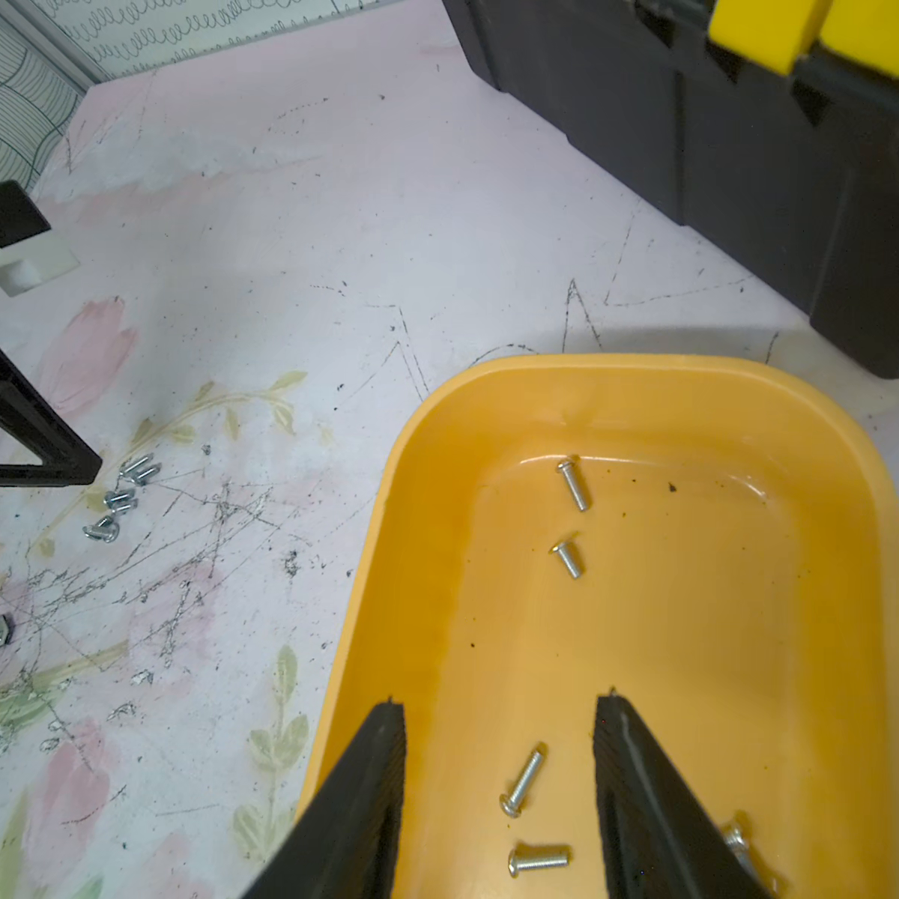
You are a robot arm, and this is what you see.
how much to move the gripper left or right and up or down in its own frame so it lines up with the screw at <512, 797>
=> right 0.007 metres / down 0.116 metres
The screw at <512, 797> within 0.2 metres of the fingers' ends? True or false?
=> true
